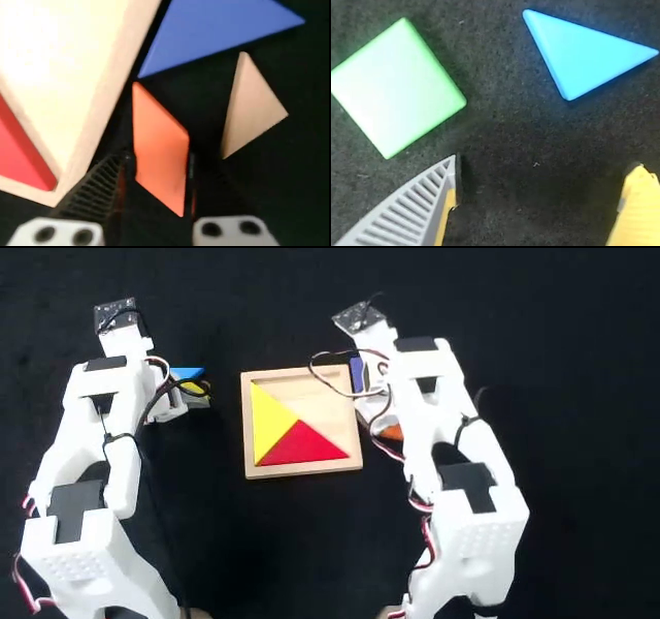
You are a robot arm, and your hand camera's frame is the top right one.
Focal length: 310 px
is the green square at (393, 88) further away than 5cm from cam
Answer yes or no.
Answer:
yes
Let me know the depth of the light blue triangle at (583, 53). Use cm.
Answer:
That's 10.7cm.
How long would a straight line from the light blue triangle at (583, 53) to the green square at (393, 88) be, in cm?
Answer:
6.5cm
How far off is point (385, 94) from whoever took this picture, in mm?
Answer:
104mm or so.
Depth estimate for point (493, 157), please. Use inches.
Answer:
Around 4.8in.
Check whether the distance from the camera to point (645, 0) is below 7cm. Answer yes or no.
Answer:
no
